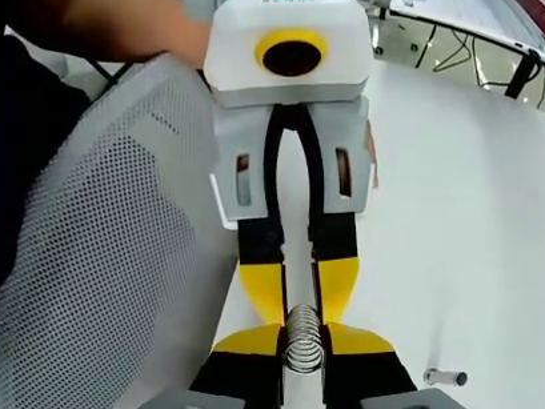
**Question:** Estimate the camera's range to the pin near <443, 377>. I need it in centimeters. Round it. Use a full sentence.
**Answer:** The z-distance from the camera to the pin near <443, 377> is 16 cm.

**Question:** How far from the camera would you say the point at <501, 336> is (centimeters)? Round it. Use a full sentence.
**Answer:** The camera is separated from the point at <501, 336> by 20 cm.

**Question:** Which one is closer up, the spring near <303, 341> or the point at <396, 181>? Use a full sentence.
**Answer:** In the depth comparison of the spring near <303, 341> and the point at <396, 181>, the closer one is the spring near <303, 341>.

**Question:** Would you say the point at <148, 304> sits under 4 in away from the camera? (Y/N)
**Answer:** N.

